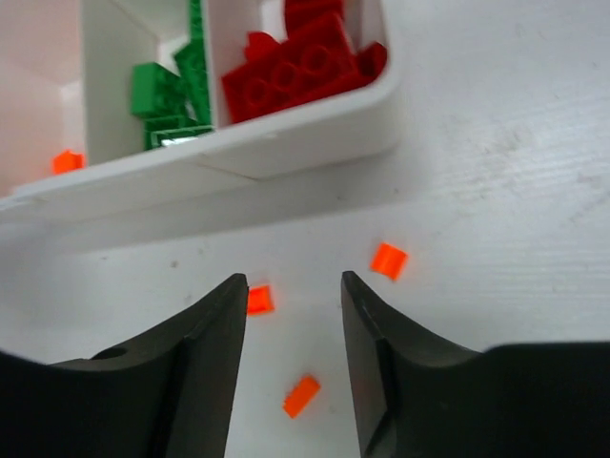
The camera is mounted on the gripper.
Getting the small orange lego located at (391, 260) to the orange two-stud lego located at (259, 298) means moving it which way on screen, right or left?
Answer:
left
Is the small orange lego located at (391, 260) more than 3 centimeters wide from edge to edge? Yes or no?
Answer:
no
